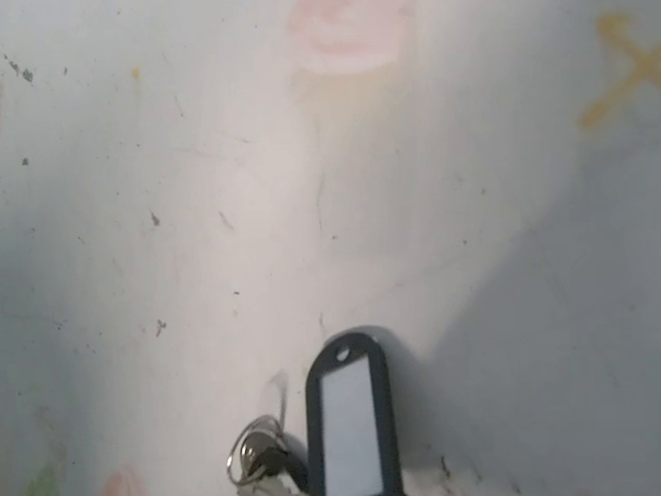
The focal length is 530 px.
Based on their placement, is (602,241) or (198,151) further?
(198,151)

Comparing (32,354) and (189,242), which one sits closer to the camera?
(189,242)

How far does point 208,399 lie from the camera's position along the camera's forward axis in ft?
0.523

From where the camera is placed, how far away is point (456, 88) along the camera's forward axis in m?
0.112

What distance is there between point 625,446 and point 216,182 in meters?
0.120

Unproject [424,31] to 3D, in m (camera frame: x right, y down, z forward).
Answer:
(0.021, -0.044, 0.116)

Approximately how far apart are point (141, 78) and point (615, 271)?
15.3 centimetres

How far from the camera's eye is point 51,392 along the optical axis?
0.711 feet

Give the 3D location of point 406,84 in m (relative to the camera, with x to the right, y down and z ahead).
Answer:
(0.017, -0.034, 0.119)

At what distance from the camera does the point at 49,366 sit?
0.218 meters

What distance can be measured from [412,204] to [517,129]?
0.087 feet

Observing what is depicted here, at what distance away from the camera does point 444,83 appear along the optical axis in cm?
11.3

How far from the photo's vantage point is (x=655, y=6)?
89 mm

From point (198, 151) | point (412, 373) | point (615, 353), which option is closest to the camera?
point (615, 353)

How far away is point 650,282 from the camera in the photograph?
0.089 meters

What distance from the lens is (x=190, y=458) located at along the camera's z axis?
164 mm

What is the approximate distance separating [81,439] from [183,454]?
0.062 meters

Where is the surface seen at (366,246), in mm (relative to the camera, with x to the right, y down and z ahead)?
(9, 0, 125)

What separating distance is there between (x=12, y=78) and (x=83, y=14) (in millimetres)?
59

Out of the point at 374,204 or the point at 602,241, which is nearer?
the point at 602,241

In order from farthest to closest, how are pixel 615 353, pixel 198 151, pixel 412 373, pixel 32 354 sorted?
pixel 32 354
pixel 198 151
pixel 412 373
pixel 615 353

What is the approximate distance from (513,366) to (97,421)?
15.8 cm

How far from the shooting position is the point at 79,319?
0.670 ft
